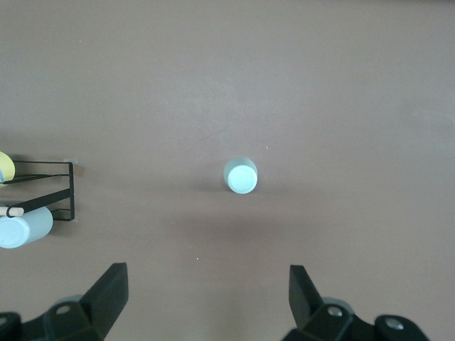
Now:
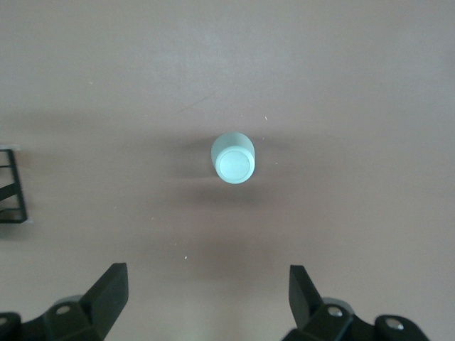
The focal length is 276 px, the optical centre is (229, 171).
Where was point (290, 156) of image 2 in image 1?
[285, 178]
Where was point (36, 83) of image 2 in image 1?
[98, 114]
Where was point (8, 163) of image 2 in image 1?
[66, 173]
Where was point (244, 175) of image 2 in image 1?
[249, 187]
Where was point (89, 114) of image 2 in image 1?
[133, 138]
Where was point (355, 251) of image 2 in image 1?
[339, 260]
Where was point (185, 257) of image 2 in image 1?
[197, 258]
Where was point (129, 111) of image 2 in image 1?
[163, 137]
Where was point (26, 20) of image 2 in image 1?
[98, 71]
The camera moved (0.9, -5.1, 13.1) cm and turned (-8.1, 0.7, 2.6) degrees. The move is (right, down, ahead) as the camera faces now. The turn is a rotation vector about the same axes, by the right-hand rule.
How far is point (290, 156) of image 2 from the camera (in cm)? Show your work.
Match in image 1: (285, 178)
Lens distortion: small
With the camera's turn undone = (285, 178) rotated by (8.1, -0.7, -2.6) degrees = (281, 136)
Disparity in y = 136 - 156 = -20 px
Pixels from centre = 136 - 171 = -35 px
Depth = (focal length * move down - pixels from centre * move ahead) / disparity = (276 * (-5.1) - (-35) * 13.1) / (-20) = (-1407.6 - (-458.5)) / (-20) = -949.1 / (-20) = 47.5 cm
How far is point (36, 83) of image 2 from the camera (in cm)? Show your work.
Match in image 1: (98, 114)
Lens distortion: small
With the camera's turn undone = (98, 114) rotated by (8.1, -0.7, -2.6) degrees = (85, 78)
Disparity in x = 85 - 36 = 49 px
Pixels from centre = 85 - 229 = -144 px
Depth = (focal length * move right - pixels from centre * move ahead) / disparity = (276 * 0.9 - (-144) * 13.1) / 49 = (248.4 - (-1886.4)) / 49 = 2134.8 / 49 = 43.6 cm
